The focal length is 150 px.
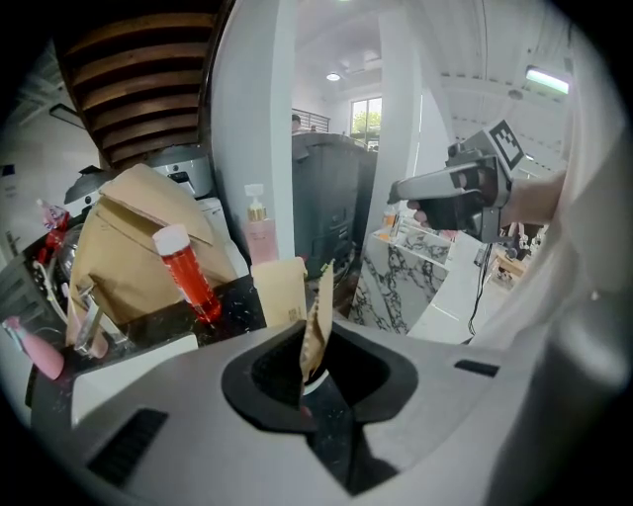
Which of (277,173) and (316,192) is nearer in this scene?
(277,173)

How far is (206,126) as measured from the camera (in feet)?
4.533

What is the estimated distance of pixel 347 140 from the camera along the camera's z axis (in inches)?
28.64

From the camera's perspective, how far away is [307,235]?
3.119 feet

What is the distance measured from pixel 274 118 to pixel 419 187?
59.9cm

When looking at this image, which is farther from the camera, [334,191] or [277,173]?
[334,191]

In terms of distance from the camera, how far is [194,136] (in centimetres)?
135.4

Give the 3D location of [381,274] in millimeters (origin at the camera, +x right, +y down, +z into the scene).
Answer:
(394, 148, 849)

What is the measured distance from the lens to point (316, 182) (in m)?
0.812

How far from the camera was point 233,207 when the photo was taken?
4.134 ft

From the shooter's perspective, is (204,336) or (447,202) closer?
(447,202)

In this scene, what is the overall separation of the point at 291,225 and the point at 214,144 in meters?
1.838

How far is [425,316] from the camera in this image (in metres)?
1.323

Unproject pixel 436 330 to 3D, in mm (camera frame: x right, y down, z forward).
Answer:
(1251, 840, 1184)

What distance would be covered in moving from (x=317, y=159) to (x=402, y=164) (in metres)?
0.630

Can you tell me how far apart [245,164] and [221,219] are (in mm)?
376

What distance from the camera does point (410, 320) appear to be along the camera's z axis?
2.459 ft

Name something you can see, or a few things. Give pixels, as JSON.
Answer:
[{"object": "thin tan paper packet", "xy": [317, 321]}]
